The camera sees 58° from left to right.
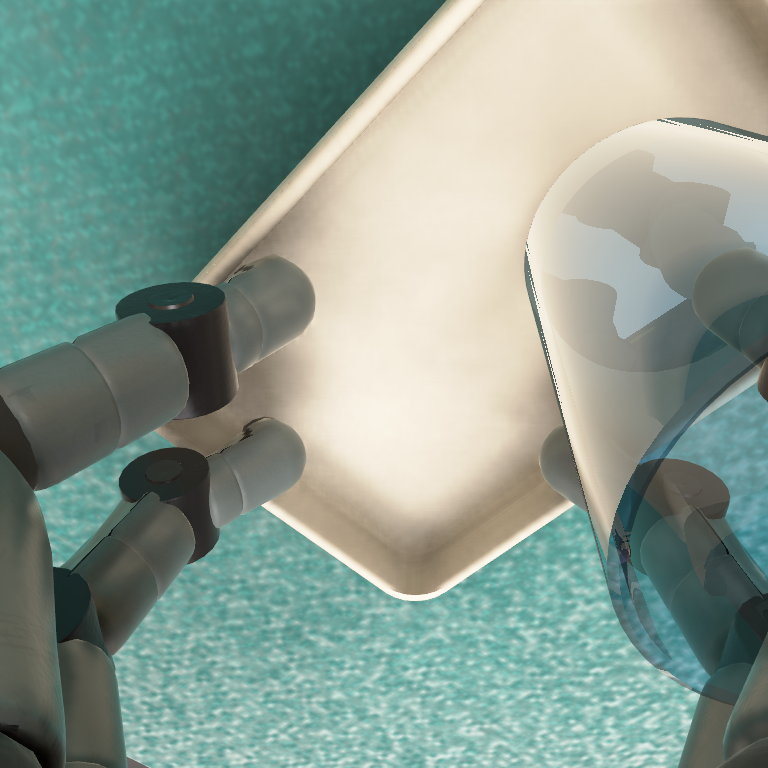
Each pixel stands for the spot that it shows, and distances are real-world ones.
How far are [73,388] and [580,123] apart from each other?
9.7cm

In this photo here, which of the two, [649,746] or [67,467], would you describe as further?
[649,746]

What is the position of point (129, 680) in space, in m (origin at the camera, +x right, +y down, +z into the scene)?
(-0.089, 0.104, 0.241)

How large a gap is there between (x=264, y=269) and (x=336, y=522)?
0.071 m

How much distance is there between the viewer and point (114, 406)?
0.089m

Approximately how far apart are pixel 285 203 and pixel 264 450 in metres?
0.048

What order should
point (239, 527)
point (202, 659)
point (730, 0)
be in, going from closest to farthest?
point (730, 0)
point (239, 527)
point (202, 659)

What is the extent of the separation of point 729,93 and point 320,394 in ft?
0.324

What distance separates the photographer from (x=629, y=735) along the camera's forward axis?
0.840ft

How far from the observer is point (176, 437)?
141 mm

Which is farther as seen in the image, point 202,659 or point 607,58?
point 202,659

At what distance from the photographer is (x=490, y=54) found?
0.119m

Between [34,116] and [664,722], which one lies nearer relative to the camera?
[34,116]

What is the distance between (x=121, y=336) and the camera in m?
0.092

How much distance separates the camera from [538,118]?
4.90 inches

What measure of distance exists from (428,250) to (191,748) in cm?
22.3

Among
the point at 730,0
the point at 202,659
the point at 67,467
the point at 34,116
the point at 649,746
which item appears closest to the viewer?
the point at 67,467

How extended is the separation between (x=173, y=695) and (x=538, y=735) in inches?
5.31

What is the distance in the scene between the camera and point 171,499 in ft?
0.392

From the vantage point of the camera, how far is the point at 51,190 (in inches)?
6.00

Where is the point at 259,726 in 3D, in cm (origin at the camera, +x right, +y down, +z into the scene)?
(-4.6, 12.7, 25.4)

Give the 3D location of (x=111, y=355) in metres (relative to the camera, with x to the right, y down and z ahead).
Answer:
(-0.036, -0.004, 0.090)

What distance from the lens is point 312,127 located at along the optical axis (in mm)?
145
